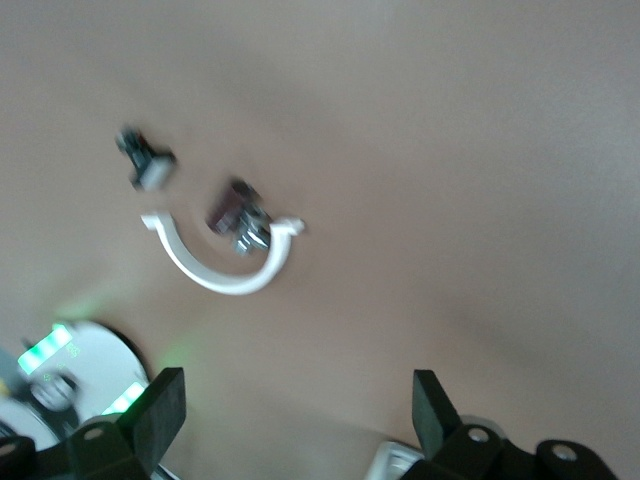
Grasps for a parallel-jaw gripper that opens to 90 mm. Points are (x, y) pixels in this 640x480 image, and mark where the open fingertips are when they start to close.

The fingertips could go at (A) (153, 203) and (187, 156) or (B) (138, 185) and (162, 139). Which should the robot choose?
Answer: B

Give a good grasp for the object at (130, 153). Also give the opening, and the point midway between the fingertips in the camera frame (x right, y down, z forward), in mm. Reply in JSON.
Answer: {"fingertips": [[147, 126], [157, 199]], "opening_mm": 85, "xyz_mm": [-195, -91, 442]}

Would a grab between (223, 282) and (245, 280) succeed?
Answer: No

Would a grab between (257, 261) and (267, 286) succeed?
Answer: Yes

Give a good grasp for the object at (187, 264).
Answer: [[238, 267], [238, 294]]

